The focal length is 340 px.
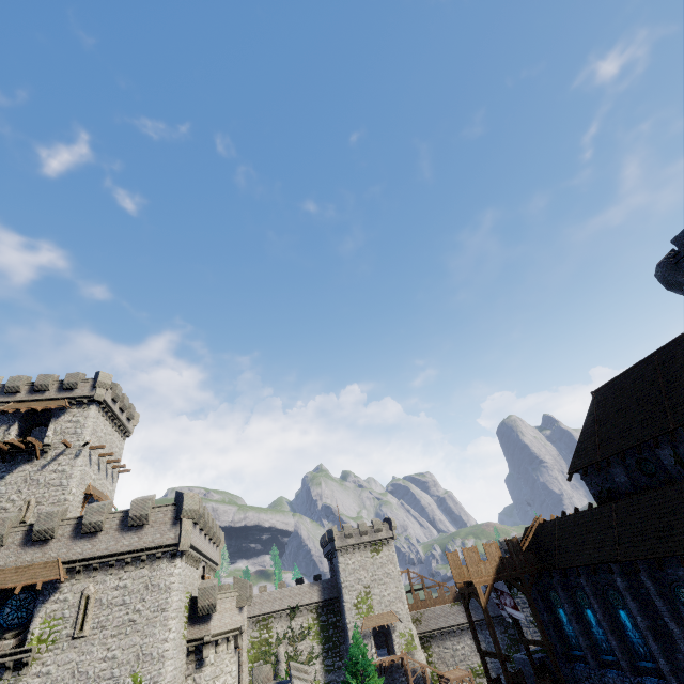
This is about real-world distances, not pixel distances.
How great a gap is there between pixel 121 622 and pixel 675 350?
4144 cm

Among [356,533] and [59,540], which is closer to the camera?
[59,540]

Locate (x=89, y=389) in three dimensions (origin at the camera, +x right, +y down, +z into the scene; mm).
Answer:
(-26906, 5063, 36406)

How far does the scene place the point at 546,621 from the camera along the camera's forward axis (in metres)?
27.7

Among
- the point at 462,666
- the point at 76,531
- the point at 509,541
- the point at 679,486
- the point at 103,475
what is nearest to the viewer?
the point at 679,486

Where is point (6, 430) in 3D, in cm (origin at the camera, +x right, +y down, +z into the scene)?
(-3251, 856, 3319)

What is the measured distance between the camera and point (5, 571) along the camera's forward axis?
893 inches

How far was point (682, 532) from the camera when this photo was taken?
1878cm

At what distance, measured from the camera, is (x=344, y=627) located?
50.5m

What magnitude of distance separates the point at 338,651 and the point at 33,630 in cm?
4362

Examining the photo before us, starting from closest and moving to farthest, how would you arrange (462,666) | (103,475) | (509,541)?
(509,541) < (103,475) < (462,666)

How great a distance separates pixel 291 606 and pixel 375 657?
13655 millimetres

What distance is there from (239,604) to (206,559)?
724cm

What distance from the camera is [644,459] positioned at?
916 inches

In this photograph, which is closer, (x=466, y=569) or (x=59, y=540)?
(x=59, y=540)

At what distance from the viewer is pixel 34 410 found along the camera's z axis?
35031 mm

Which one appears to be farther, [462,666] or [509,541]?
[462,666]

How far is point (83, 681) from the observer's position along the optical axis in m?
20.7

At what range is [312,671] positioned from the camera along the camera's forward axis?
158 ft

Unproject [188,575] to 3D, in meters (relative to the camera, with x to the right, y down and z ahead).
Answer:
(-12.21, 18.59, 27.22)

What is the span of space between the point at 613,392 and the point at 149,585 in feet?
124

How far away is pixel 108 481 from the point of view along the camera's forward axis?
126 ft

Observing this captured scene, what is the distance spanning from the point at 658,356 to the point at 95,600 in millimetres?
42538
